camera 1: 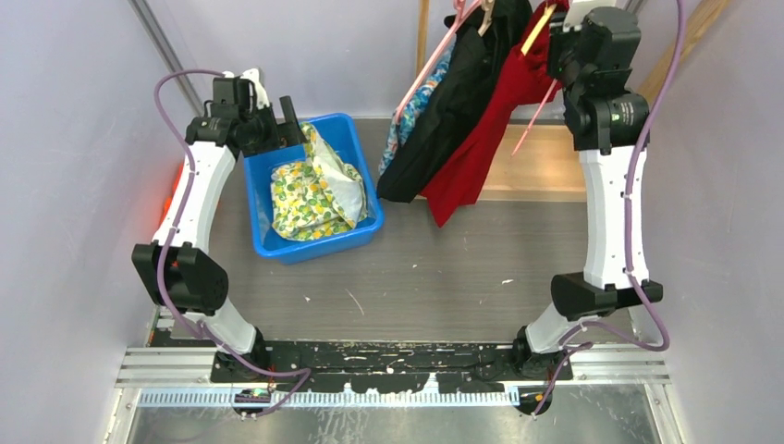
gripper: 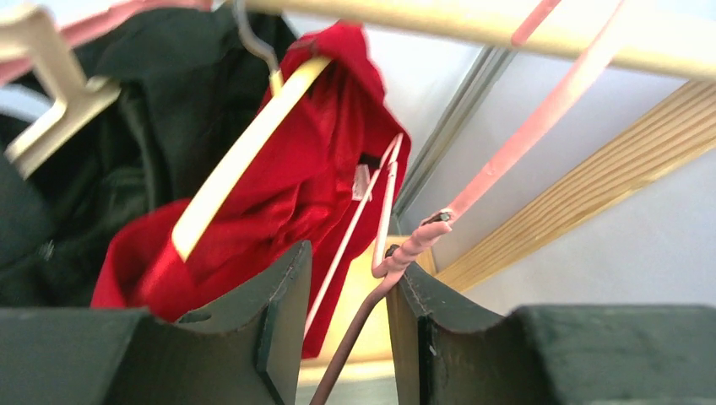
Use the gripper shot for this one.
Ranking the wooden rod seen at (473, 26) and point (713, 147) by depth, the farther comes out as point (713, 147).
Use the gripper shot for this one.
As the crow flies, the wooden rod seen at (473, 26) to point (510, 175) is 37.4 cm.
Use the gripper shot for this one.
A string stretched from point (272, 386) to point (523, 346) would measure 6.0 cm.
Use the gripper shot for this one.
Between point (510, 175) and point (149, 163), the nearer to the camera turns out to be point (149, 163).
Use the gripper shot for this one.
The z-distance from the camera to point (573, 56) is 18.0 cm.
